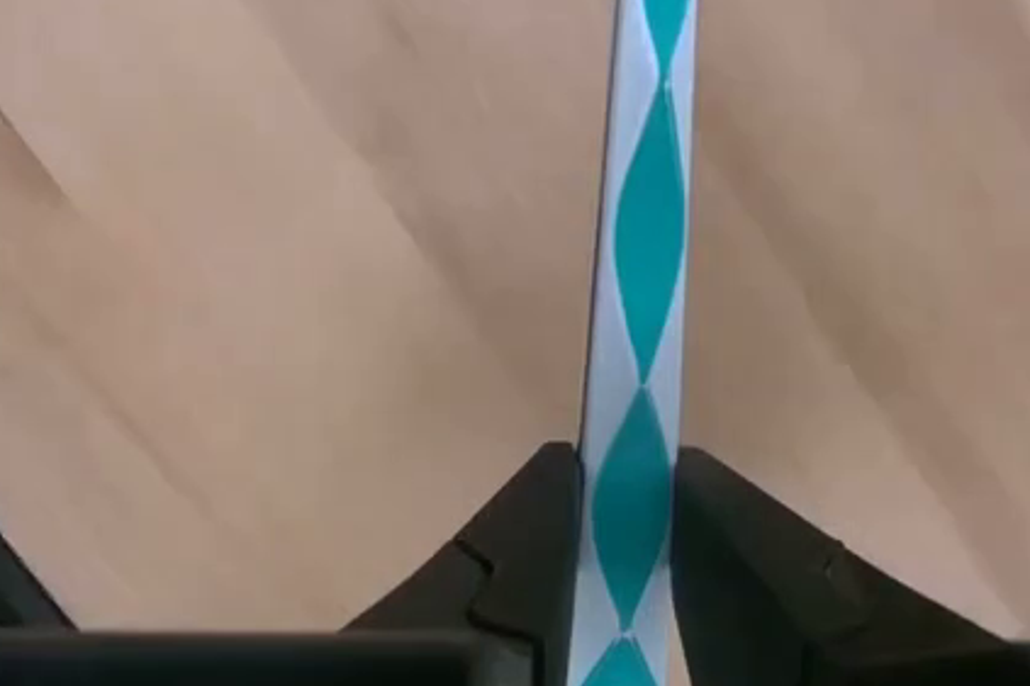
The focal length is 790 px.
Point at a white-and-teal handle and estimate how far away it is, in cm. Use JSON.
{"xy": [619, 662], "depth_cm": 9.6}
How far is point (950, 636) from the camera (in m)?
0.060
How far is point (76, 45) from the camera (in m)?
0.129
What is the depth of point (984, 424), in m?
0.123
